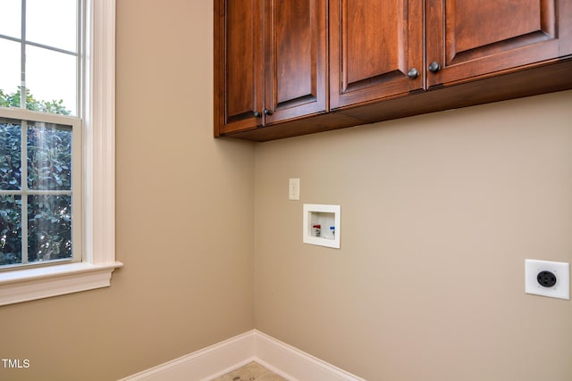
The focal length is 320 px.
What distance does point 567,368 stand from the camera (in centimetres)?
111

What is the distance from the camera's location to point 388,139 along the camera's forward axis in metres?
1.56

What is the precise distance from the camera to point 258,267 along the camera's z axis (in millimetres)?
2191

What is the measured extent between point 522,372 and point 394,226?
2.33 ft

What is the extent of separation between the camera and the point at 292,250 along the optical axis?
198cm

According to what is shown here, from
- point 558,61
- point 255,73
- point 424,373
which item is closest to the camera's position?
point 558,61

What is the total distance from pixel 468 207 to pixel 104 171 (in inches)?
65.5

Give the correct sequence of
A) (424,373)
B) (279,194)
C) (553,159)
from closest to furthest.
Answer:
(553,159), (424,373), (279,194)

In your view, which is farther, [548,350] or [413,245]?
[413,245]

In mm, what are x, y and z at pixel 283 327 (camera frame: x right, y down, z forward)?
(-14, 874, 2023)

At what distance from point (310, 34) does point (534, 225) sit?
1196 mm

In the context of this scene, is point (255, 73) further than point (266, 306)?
No

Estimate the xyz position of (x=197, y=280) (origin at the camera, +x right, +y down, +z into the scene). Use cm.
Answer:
(-53, 54, 191)

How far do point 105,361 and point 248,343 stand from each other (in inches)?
34.6

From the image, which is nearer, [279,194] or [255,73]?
[255,73]

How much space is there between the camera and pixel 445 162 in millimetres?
1376

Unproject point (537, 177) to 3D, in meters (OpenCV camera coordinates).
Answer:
(0.92, -0.05, 1.16)

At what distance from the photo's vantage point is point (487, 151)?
1270mm

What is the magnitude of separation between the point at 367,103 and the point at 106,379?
1791mm

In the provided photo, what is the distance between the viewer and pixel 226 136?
1.95 metres

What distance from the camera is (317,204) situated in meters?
1.84

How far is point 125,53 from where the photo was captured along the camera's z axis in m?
1.63

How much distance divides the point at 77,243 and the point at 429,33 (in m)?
1.76
